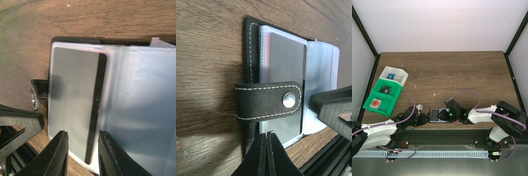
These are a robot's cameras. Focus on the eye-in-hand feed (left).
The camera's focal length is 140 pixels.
- i need the depth for the grey card @ column 72, row 99
- From where the picture was taken, the grey card @ column 72, row 99 is about 11.4 cm away.
- How far is the spot at pixel column 166, row 108 from me, looking through this camera?
- The camera is separated from the spot at pixel column 166, row 108 by 6.6 cm.
- Estimate, in the real 3D scene, the distance from the grey card @ column 72, row 99 to the spot at pixel column 93, row 129.
- The distance of the grey card @ column 72, row 99 from the spot at pixel column 93, row 129 is about 2.8 cm.
- Of the spot at pixel column 60, row 127 and the spot at pixel column 93, row 129, which one is farther from the camera?
- In terms of distance to the camera, between the spot at pixel column 93, row 129 and the spot at pixel column 60, row 127 the larger belongs to the spot at pixel column 60, row 127.
